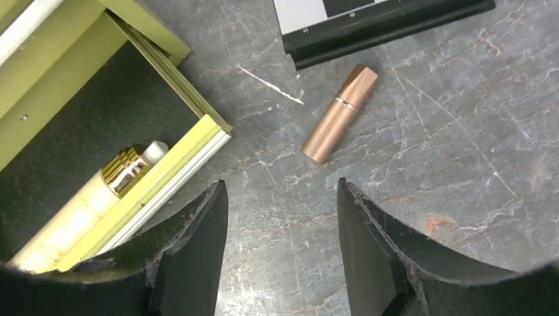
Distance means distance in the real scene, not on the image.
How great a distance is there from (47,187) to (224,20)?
214mm

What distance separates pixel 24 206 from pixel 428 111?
1.148ft

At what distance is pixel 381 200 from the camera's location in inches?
11.53

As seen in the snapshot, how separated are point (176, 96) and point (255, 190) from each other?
104 millimetres

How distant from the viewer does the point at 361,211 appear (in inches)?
4.27

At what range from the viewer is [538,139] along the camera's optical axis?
27.2 cm

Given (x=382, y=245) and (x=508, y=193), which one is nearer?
(x=382, y=245)

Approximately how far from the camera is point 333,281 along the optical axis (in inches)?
11.54

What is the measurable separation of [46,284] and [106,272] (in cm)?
2.8

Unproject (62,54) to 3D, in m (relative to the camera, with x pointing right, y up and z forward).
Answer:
(-0.166, 0.079, 0.303)

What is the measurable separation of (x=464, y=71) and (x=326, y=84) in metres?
0.104

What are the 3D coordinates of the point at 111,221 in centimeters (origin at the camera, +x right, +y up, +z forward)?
(-11.3, -4.3, 27.1)

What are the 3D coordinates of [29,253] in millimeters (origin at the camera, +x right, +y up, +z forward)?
(-187, -71, 301)

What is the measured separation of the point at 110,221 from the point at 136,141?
88 millimetres

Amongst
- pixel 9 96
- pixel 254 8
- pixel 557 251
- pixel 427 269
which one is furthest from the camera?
pixel 254 8

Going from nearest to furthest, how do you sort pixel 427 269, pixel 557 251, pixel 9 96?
pixel 427 269 → pixel 557 251 → pixel 9 96

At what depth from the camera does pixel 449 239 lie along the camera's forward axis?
0.909 ft

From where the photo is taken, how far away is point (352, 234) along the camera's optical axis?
4.47 inches

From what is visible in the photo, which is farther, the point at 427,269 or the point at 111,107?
the point at 111,107

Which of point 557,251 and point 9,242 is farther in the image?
point 9,242

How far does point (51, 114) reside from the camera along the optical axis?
1.149 feet

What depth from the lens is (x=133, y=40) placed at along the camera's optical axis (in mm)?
293

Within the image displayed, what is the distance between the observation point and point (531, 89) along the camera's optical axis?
27.7 centimetres
